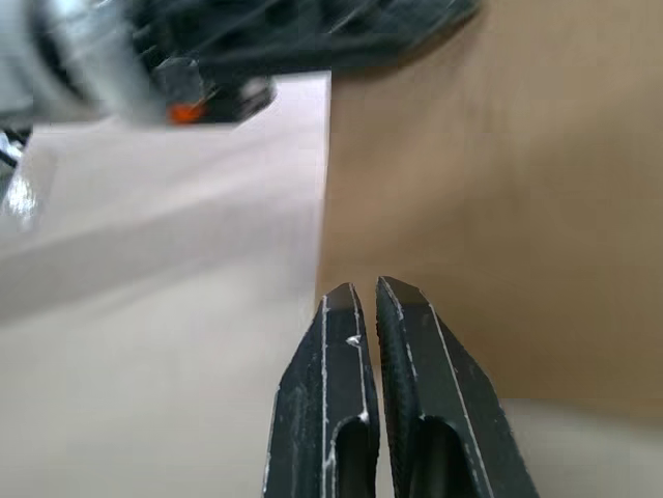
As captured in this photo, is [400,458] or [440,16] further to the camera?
[440,16]

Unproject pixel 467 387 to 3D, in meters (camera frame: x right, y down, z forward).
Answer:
(0.022, 0.021, 0.062)

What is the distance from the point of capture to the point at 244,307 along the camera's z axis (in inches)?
6.45

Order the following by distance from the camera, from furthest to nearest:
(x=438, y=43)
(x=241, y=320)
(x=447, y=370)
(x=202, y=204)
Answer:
1. (x=202, y=204)
2. (x=241, y=320)
3. (x=438, y=43)
4. (x=447, y=370)

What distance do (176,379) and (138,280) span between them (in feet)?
0.21

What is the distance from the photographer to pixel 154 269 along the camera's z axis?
19.3cm

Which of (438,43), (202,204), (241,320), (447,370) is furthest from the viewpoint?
(202,204)

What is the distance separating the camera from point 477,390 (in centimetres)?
6.2

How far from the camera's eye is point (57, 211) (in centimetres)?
25.0

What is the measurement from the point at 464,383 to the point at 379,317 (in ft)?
0.08

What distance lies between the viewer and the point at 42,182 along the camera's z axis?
282 millimetres

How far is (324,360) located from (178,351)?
108 millimetres

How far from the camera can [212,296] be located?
0.17 metres

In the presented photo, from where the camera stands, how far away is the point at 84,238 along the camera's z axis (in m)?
0.22

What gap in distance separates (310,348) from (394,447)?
22 millimetres

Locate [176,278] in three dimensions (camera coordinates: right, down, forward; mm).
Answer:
(-68, 13, 185)

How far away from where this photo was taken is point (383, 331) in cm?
8.0

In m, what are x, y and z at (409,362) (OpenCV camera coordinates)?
(0.013, 0.018, 0.065)

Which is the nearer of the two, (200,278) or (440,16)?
(440,16)

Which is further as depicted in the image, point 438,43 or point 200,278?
point 200,278

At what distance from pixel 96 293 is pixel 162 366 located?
6.3 cm

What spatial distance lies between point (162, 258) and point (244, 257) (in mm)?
44

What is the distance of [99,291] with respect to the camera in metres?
0.19
